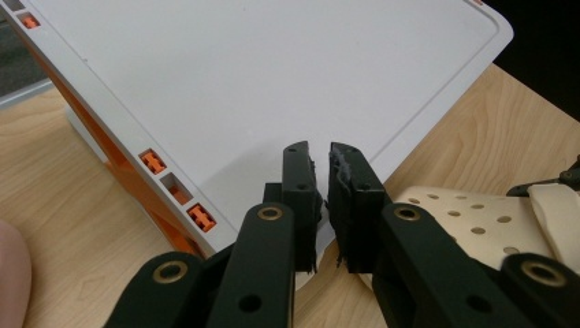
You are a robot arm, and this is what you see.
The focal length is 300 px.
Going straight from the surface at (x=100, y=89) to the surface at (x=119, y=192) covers 179 millimeters.
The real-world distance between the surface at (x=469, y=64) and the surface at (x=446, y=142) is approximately 229 millimeters.
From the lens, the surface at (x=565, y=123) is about 448 millimeters away.
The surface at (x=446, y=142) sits 376 millimeters from the camera.
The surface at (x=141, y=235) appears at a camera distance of 249 millimeters.
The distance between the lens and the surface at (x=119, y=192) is 263 millimeters.
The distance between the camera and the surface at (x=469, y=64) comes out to 170 millimeters.
